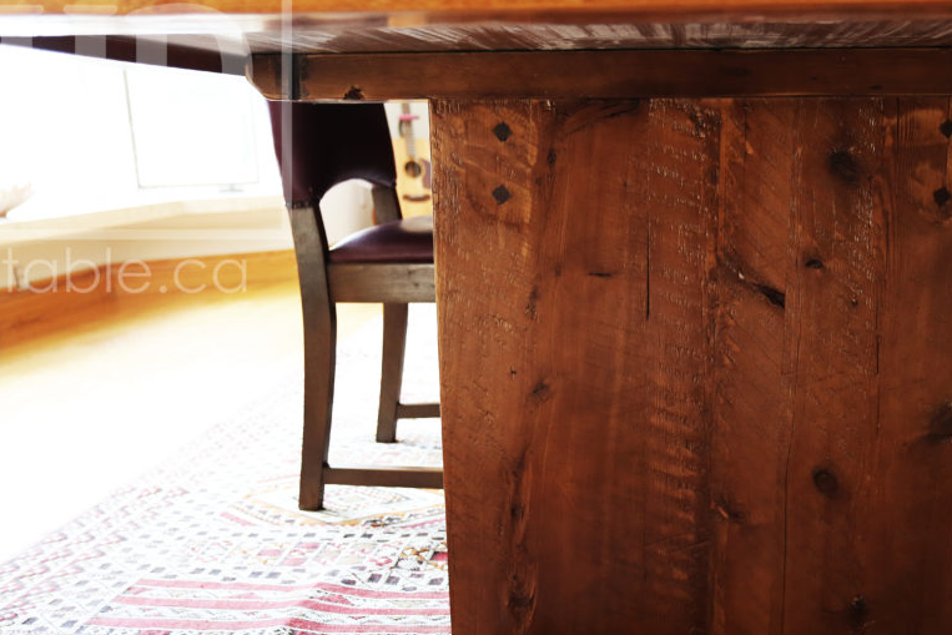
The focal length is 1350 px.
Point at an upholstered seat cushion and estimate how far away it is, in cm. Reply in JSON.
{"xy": [388, 242], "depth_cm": 227.4}
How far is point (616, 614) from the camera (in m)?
1.849
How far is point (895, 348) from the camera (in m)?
1.729
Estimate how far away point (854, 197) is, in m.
1.693
